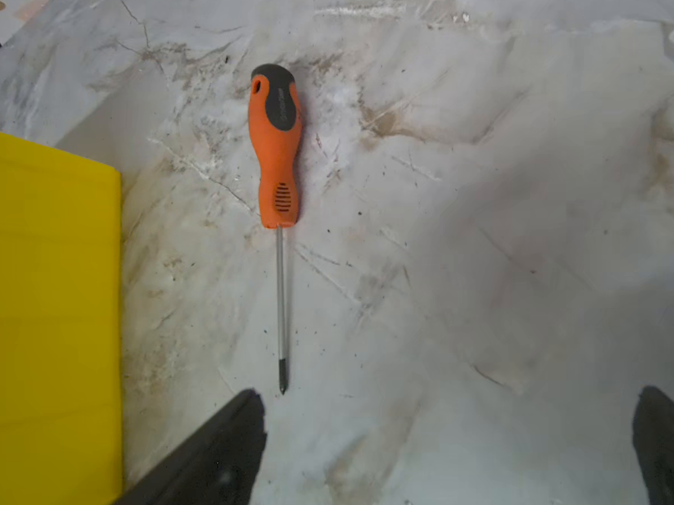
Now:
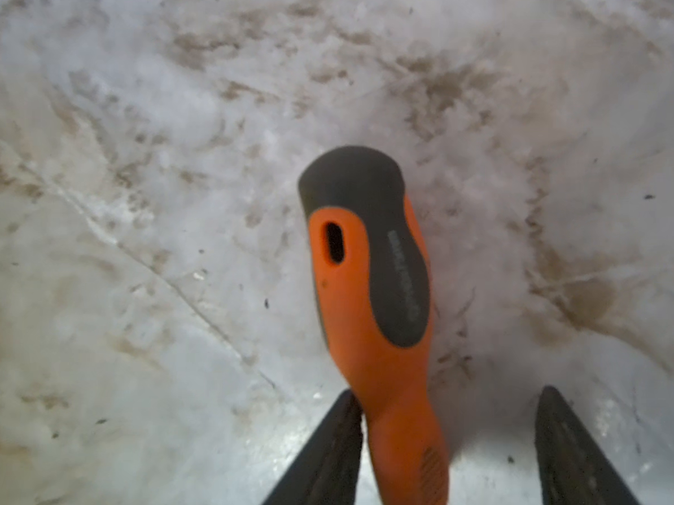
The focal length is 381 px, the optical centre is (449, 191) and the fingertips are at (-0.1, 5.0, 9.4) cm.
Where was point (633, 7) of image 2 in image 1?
[388, 8]
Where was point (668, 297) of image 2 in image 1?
[417, 107]
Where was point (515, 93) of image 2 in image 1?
[349, 56]
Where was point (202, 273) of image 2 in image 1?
[238, 177]
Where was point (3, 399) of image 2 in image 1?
[157, 269]
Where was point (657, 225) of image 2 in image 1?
[408, 80]
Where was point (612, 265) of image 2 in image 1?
[393, 104]
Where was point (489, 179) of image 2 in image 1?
[342, 91]
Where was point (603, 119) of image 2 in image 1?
[382, 50]
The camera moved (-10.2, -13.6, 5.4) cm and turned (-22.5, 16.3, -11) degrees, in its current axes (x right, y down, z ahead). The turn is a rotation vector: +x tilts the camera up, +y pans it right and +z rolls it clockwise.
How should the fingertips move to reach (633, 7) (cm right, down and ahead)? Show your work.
Same point in image 1: (388, 8)
Lens distortion: small
Corrected for the turn = (388, 8) rotated by (22.5, -16.3, 11) degrees = (294, -298)
Shift in x = 294 − 633 = -339 px
Pixels from centre = 294 − 449 = -155 px
Depth = (focal length × move right − pixels from centre × move ahead) ÷ shift = (381 × (-10.2) − (-155) × 5.4) ÷ (-339) = (-3886.2 − (-837)) ÷ (-339) = -3049.2 ÷ (-339) = 9.0 cm
Right of the camera ≈ 4.4 cm
Down from the camera ≈ -4.1 cm
Offset = (right, down, depth) − fingertips = (4.4, -4.1, 9.0) − (-0.1, 5.0, 9.4) = (4.5, -9.1, -0.4) cm
Between the fingers? no
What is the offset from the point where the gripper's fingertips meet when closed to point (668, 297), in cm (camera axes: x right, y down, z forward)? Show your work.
Same point in image 1: (417, 107)
Lens distortion: small
Corrected for the turn = (417, 107) rotated by (22.5, -16.3, 11) degrees = (322, -107)
Shift in y = -107 − 297 = -404 px
Pixels from centre = -107 − 191 = -298 px
Depth = (focal length × move down − pixels from centre × move ahead) ÷ shift = (381 × (-13.6) − (-298) × 5.4) ÷ (-404) = (-5181.6 − (-1609.2)) ÷ (-404) = -3572.4 ÷ (-404) = 8.8 cm
Right of the camera ≈ 5.1 cm
Down from the camera ≈ 2.3 cm
Offset = (right, down, depth) − fingertips = (5.1, 2.3, 8.8) − (-0.1, 5.0, 9.4) = (5.2, -2.7, -0.6) cm
Between the fingers? no
